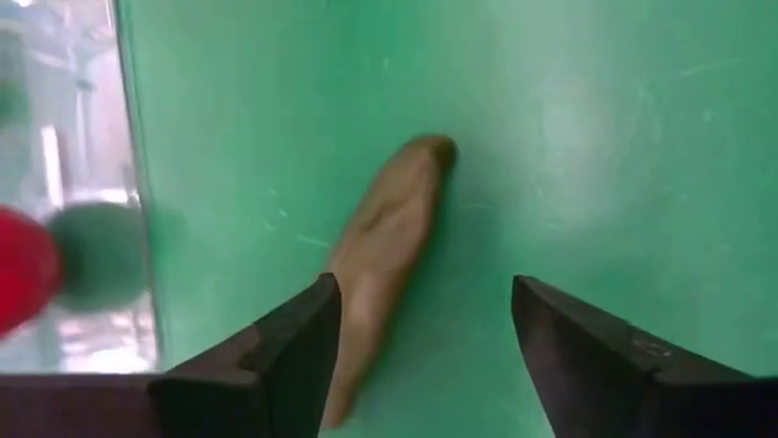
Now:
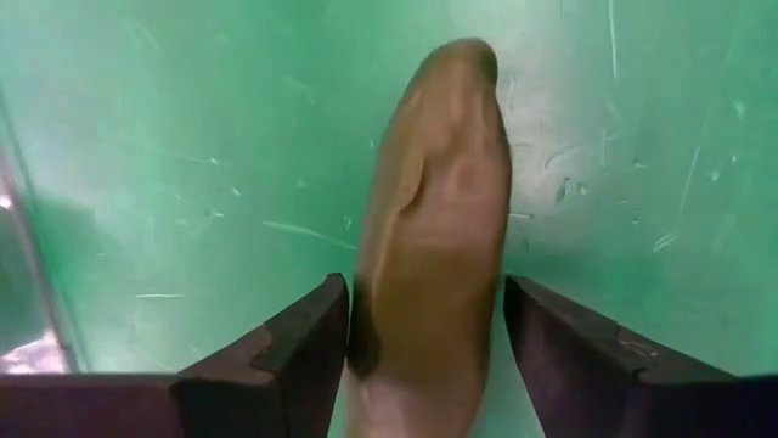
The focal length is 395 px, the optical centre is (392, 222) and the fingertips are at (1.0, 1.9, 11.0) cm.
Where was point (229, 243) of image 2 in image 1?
[273, 249]
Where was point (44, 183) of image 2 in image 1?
[159, 195]
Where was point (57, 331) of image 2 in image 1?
[155, 312]
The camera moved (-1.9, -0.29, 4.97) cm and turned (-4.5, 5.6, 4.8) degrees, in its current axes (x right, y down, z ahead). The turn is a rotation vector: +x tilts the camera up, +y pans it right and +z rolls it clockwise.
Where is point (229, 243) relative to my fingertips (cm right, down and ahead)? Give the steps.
Same point in image 1: (273, 249)
Lens distortion: small
With the camera's turn undone = (273, 249) rotated by (4.5, -5.6, -4.8) degrees = (231, 230)
Disparity in y = 230 - 243 = -13 px
Pixels from centre = 230 - 222 = 8 px
Depth = (focal length * move down - pixels from centre * move ahead) / disparity = (395 * (-0.29) - 8 * 4.97) / (-13) = (-114.55 - 39.76) / (-13) = -154.31 / (-13) = 11.9 cm
Right of the camera = (x - centre x) * depth / focal length = (229 - 392) * 11.9 / 395 = -4.9 cm
Down from the camera = (y - centre y) * depth / focal length = (243 - 222) * 11.9 / 395 = 0.6 cm
Offset = (right, down, depth) - fingertips = (-4.9, 0.6, 11.9) - (1.0, 1.9, 11.0) = (-5.9, -1.3, 0.9) cm
Would the fingertips close on that exact spot? no
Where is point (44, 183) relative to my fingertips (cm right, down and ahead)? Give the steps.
Same point in image 1: (159, 195)
Lens distortion: small
With the camera's turn undone = (159, 195) rotated by (4.5, -5.6, -4.8) degrees = (99, 184)
Disparity in x = 99 - 44 = 55 px
Pixels from centre = 99 - 392 = -293 px
Depth = (focal length * move right - pixels from centre * move ahead) / disparity = (395 * (-1.9) - (-293) * 4.97) / 55 = (-750.5 - (-1456.21)) / 55 = 705.71 / 55 = 12.8 cm
Right of the camera = (x - centre x) * depth / focal length = (44 - 392) * 12.8 / 395 = -11.3 cm
Down from the camera = (y - centre y) * depth / focal length = (183 - 222) * 12.8 / 395 = -1.3 cm
Offset = (right, down, depth) - fingertips = (-11.3, -1.3, 12.8) - (1.0, 1.9, 11.0) = (-12.3, -3.2, 1.8) cm
Would the fingertips close on that exact spot? no
